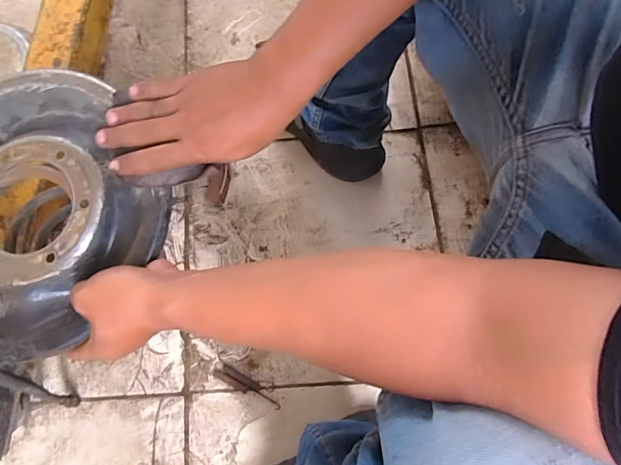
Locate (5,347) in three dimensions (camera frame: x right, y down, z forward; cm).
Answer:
(-25.7, 9.7, 34.3)

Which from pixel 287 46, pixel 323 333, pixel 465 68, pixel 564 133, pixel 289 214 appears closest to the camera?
pixel 323 333

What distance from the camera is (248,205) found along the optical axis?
71.0cm

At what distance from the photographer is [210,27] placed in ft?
2.671

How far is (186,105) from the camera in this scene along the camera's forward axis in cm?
35.0

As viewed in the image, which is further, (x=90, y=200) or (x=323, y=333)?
(x=90, y=200)

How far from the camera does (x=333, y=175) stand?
0.730 metres

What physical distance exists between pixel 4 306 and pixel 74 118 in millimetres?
189

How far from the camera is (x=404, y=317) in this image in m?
0.242

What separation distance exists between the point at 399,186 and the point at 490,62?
1.162 feet

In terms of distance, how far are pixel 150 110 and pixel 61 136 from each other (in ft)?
0.337

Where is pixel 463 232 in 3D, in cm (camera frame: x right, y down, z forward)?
(24.0, 0.1, 71.4)

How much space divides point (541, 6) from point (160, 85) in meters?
0.316

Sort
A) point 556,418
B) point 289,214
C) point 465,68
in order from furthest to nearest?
point 289,214 → point 465,68 → point 556,418

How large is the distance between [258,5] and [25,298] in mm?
703

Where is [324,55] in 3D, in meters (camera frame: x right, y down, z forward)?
(0.010, -0.130, 0.320)

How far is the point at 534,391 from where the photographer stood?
0.200 metres

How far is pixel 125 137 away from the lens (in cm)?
36.6

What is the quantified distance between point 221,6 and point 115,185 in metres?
0.597

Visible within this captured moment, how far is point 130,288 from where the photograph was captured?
12.17 inches

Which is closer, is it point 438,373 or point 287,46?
point 438,373

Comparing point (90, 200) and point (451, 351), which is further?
point (90, 200)

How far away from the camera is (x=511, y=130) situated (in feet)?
1.273
